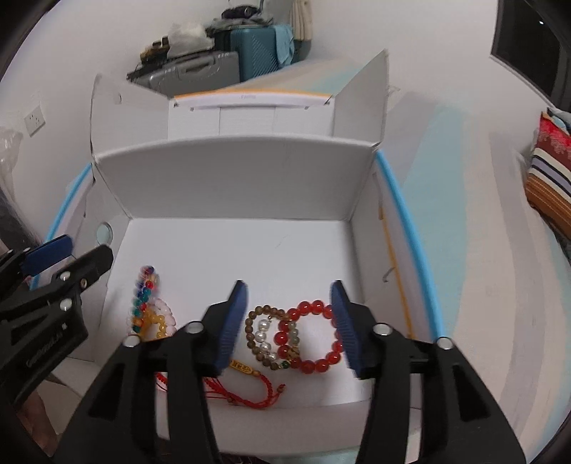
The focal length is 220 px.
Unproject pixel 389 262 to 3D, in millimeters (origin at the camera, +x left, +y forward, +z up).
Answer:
(-81, 169, -25)

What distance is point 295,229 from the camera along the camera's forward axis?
0.908 feet

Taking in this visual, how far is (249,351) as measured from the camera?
0.622ft

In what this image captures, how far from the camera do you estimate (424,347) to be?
6.7 cm

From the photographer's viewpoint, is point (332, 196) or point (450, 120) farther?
point (450, 120)

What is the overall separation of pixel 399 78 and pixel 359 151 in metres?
1.053

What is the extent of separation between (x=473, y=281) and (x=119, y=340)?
1.585 ft

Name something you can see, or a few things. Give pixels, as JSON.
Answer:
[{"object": "red braided cord bracelet", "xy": [250, 387]}, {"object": "brown wooden-bead bracelet", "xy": [262, 334]}, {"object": "red bead bracelet", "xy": [314, 337]}]

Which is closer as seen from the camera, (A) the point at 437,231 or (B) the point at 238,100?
(A) the point at 437,231

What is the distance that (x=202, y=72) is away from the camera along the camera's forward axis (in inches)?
24.50

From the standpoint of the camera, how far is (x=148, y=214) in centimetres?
26.5

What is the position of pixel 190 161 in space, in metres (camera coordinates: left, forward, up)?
(0.105, 0.203, 0.074)

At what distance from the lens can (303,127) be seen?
1.277ft

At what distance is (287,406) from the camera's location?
15.9cm

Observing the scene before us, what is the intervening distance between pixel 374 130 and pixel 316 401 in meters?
0.277

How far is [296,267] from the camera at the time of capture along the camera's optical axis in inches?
9.70

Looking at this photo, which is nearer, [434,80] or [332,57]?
[434,80]

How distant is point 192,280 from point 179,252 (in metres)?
0.043
